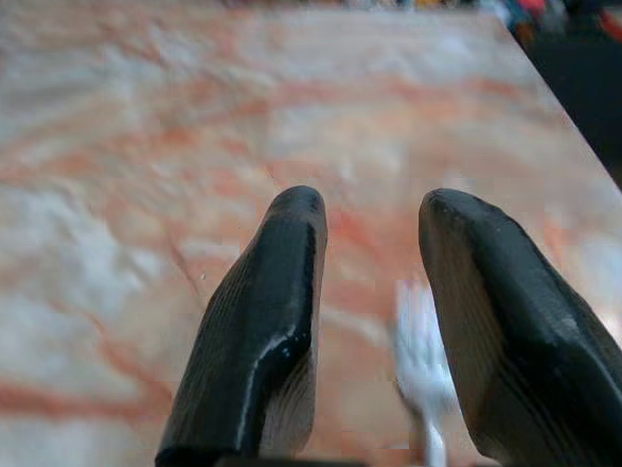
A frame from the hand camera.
How much more distant from the viewpoint is the surface at x=462, y=55 than the pale fork at x=423, y=370? roughly 13.5 inches
Between the surface at x=77, y=127 and the surface at x=589, y=201, what's closest to the camera? the surface at x=589, y=201
How far away does the surface at x=59, y=363 sit from the point where this was shot? roughly 7.0 inches
Compute the depth of the surface at x=540, y=292 in camera coordinates. roughly 2.5 inches
Could you estimate how far the surface at x=294, y=241 is from the camera? roughly 2.8 inches
